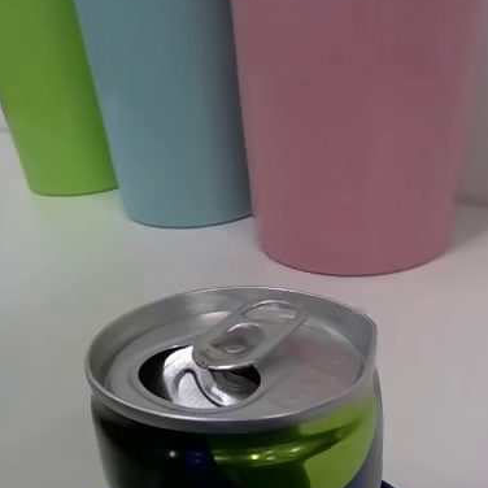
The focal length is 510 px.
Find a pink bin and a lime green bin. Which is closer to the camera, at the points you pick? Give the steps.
Pink bin: at (360, 81), depth ≈ 27.8 cm
Lime green bin: at (34, 62), depth ≈ 47.2 cm
Compare the depths: 27.8 < 47.2
Closer to the camera: pink bin
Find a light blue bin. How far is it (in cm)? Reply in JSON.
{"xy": [156, 62], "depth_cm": 37.0}
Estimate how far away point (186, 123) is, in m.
0.393
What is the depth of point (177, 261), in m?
0.388
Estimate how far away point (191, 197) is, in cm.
42.5
